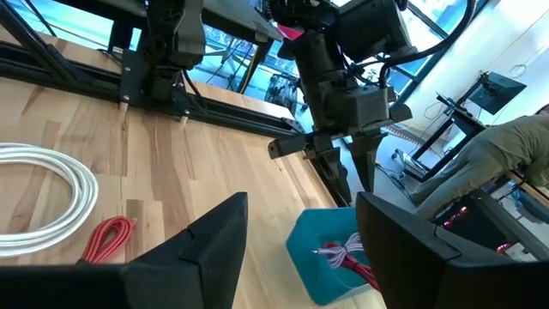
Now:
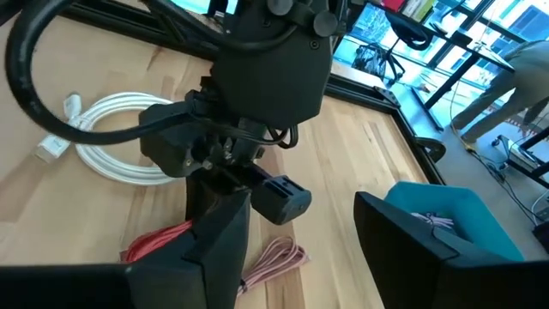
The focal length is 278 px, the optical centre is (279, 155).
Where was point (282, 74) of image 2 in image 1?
moved
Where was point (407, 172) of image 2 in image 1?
[316, 197]
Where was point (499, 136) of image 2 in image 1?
[396, 150]
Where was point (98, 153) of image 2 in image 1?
out of view
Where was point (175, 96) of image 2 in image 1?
[61, 143]
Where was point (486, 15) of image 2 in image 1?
hidden
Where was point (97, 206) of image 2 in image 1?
out of view
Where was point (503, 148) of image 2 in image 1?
[400, 160]
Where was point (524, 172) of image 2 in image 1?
[417, 178]
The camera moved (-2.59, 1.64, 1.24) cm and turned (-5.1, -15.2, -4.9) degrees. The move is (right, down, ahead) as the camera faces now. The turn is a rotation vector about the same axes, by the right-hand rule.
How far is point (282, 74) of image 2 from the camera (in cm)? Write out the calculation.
Match in image 1: it moved, so can't triangulate
Estimated depth ≈ 15.4 cm
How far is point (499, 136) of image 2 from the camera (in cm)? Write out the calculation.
Match in image 1: (396, 150)
Lens distortion: small
Without the rotation = (396, 150) rotated by (5.1, 15.2, 4.9) degrees = (498, 137)
Disparity in x = 498 − 499 = -1 px, too small to triangulate
Estimated depth ≈ 328.0 cm
